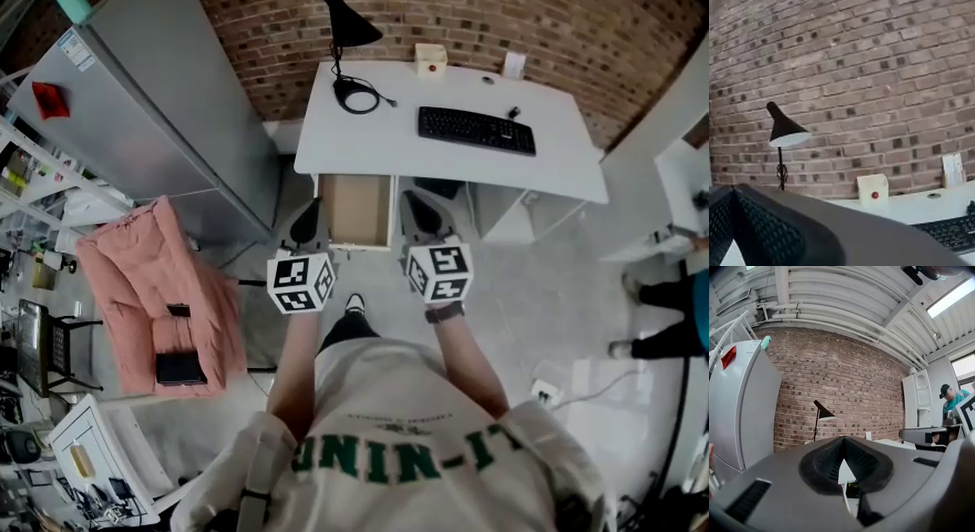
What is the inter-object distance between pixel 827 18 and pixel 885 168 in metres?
0.753

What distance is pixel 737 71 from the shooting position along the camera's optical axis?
0.908m

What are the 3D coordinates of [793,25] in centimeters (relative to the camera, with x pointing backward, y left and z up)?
(-88.4, 20.8, 55.2)

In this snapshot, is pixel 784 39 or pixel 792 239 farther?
pixel 784 39

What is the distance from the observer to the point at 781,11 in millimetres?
877

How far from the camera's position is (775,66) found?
2.967 feet

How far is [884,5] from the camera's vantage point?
875mm

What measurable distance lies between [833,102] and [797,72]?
0.755 ft

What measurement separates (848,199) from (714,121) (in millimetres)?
832

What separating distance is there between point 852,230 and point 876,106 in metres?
0.863

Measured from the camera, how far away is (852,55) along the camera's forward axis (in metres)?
0.899

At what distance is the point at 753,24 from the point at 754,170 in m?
0.828

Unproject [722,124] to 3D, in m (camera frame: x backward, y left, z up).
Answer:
(-0.935, 0.656, 0.024)

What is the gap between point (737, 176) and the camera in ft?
3.132

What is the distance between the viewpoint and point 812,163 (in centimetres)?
94.0

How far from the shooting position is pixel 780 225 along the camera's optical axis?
0.261ft

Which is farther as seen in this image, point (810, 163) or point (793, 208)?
point (810, 163)

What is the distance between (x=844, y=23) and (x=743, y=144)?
2.690 ft

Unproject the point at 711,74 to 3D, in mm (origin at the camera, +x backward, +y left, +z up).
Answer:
(-911, 756, 340)

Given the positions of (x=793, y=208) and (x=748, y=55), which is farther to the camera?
(x=748, y=55)

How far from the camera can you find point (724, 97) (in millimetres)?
920
